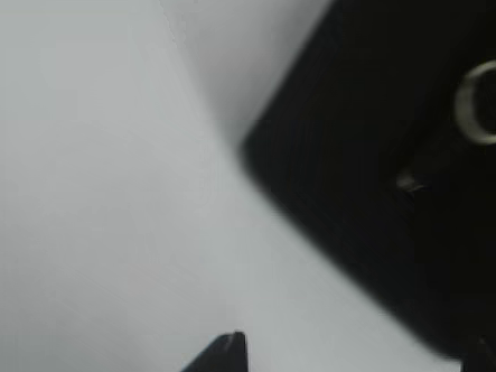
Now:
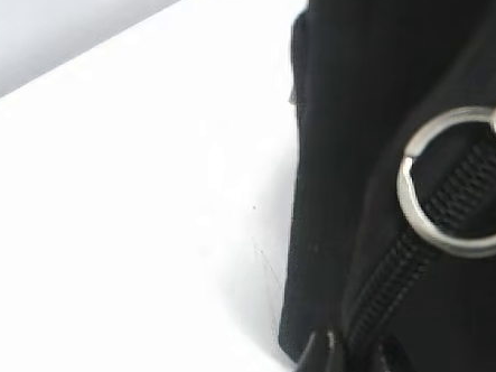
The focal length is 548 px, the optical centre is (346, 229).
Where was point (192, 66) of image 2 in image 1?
out of view
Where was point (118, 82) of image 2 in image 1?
out of view
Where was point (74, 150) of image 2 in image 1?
out of view
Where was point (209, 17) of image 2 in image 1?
out of view
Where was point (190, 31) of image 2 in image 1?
out of view
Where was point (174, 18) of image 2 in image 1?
out of view
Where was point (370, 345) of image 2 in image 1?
on the gripper
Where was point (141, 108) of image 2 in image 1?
out of view
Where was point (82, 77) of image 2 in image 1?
out of view
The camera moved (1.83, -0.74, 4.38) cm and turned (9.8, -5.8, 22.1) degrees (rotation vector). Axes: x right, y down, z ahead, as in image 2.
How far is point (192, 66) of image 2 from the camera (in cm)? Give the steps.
In image 1: out of view, so can't triangulate
Depth: about 36.0 cm
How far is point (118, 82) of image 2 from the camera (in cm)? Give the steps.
In image 1: out of view, so can't triangulate
Depth: about 34.7 cm
